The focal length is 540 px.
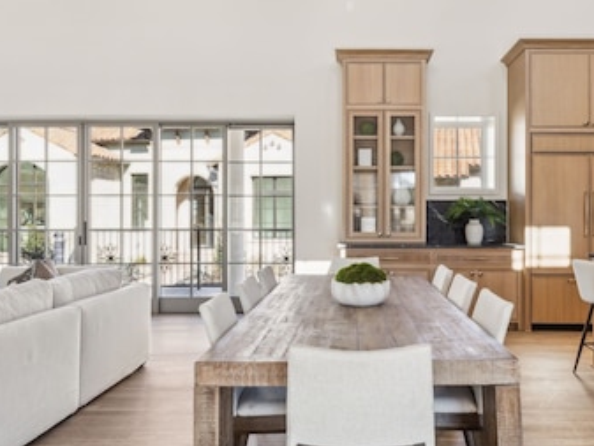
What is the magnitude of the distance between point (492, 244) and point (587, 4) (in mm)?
2724

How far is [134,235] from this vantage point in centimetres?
618

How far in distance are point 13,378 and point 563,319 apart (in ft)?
14.3

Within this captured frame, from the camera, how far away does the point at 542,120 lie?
483 centimetres

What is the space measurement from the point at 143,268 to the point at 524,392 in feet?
13.9

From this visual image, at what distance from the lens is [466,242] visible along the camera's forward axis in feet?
18.2

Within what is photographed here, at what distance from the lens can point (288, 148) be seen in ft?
19.7

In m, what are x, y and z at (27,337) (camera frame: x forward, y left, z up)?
(2.84, 1.30, -0.55)

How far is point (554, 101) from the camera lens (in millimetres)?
4814

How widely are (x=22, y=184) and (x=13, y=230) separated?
1.65 feet

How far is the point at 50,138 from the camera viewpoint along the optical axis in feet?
20.3

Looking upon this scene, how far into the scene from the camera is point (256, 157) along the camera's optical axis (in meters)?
6.04

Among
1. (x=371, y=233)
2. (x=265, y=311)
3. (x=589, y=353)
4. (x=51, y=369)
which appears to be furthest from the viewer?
(x=371, y=233)

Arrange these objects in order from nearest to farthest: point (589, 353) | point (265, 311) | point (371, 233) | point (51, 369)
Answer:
point (265, 311), point (51, 369), point (589, 353), point (371, 233)

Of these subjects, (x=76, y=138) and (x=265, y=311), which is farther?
(x=76, y=138)

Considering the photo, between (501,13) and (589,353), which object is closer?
(589,353)

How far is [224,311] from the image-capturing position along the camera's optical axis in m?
2.33

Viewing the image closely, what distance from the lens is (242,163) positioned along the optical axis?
6.06 metres

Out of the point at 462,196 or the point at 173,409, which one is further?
the point at 462,196

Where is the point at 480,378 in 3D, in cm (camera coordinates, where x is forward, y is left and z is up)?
(160, -56, -47)

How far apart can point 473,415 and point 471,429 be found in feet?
0.17

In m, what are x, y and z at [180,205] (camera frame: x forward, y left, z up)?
(6.12, 1.24, 0.20)

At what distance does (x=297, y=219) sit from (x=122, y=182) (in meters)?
1.97
